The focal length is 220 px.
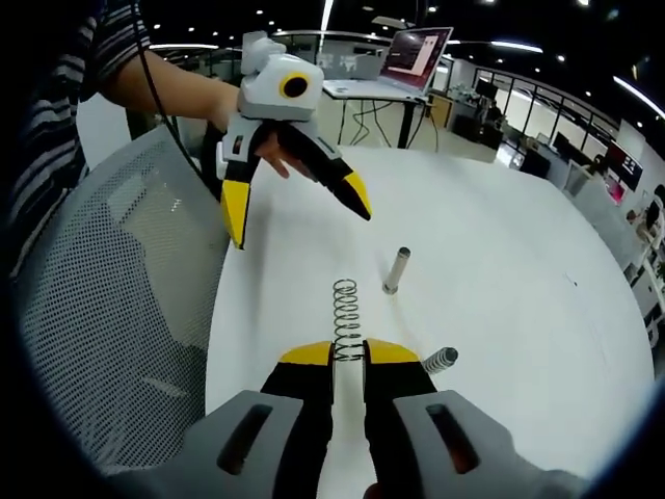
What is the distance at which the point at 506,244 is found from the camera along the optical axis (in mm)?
298

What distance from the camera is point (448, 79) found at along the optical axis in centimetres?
389.4

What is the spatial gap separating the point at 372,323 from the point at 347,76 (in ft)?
18.421

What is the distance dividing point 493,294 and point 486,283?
0.062ft

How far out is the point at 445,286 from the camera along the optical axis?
9.20 inches

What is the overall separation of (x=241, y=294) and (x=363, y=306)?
0.412ft

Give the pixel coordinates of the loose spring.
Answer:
(345, 300)

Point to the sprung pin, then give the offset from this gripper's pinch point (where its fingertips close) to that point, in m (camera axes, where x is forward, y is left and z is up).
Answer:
[443, 361], offset (0.001, -0.067, -0.018)

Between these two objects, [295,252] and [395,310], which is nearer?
[395,310]

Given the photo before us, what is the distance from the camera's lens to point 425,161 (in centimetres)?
50.0

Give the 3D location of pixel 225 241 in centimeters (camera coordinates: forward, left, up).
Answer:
(26.7, 15.5, 0.7)

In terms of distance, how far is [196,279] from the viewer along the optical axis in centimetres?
20.5

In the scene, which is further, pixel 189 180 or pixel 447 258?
pixel 447 258

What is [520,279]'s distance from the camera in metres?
0.245

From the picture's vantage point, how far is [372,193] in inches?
14.21

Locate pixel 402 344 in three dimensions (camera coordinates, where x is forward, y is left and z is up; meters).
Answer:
(0.184, -0.056, -0.090)

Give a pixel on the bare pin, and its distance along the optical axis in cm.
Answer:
(396,270), 20.3 cm

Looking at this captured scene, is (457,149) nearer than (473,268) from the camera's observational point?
No

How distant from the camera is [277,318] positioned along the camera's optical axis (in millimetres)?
195

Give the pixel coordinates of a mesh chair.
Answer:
(113, 281)

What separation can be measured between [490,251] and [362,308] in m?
0.228
